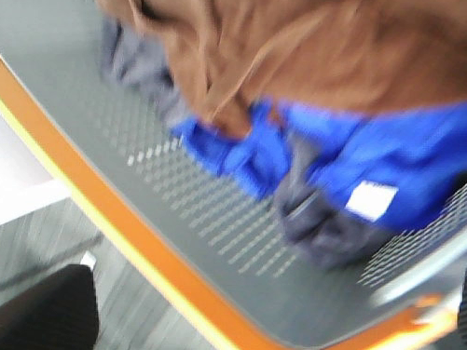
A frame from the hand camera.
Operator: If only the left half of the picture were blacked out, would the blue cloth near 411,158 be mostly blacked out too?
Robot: no
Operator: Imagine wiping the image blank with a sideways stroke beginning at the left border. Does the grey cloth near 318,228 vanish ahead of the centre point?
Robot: no
